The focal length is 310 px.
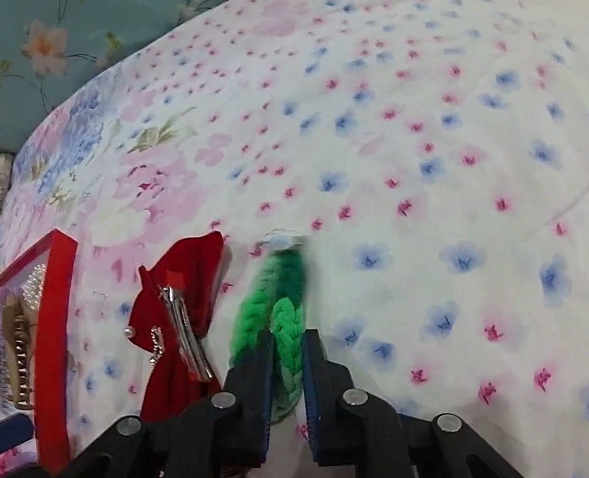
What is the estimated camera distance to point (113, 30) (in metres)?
0.291

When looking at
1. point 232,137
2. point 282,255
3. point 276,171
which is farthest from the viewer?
point 232,137

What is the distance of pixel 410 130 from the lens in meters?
0.151

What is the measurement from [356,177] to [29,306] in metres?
0.299

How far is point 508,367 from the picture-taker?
80 millimetres

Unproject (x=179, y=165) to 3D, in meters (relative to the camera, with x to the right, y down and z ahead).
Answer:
(-0.094, -0.062, 0.237)

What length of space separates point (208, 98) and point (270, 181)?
14.8cm

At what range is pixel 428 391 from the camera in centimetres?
8.9

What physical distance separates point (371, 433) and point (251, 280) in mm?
104

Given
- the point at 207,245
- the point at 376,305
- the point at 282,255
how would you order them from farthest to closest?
the point at 207,245 → the point at 282,255 → the point at 376,305

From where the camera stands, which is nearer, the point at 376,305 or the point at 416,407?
the point at 416,407

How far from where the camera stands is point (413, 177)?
137 mm

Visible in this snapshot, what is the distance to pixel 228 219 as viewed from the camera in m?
0.185

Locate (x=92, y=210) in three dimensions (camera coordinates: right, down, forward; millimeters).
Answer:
(-191, -31, 249)

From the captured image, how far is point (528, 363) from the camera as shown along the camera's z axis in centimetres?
7.7

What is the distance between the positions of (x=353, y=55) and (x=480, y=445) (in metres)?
0.243

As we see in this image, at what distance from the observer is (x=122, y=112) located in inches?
12.20

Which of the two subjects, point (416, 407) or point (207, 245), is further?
point (207, 245)

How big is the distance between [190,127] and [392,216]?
20.8cm

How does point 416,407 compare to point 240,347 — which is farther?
point 240,347

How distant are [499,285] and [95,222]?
29.3 centimetres

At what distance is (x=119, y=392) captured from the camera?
15.7 centimetres

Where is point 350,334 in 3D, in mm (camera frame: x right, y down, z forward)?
(22, 37, 115)
